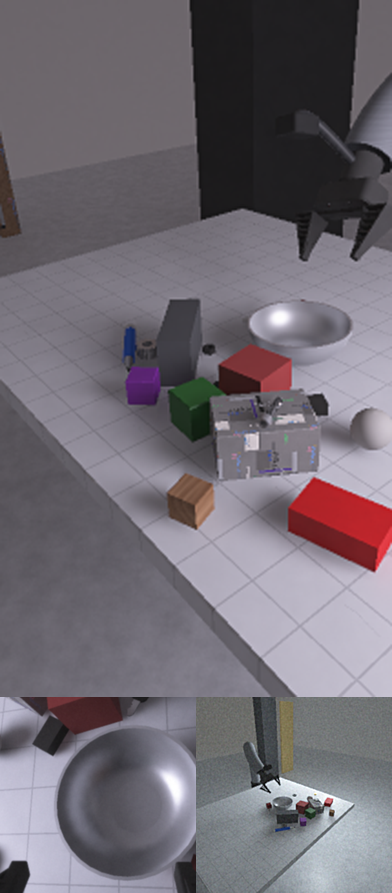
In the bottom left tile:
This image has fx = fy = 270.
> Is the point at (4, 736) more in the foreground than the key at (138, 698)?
no
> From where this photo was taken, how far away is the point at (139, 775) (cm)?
26.8 cm
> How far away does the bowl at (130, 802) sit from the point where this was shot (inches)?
10.5 in
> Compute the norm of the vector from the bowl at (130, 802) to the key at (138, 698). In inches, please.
4.6 in
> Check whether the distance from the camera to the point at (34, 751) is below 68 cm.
yes
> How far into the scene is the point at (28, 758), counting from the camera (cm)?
32.6 cm
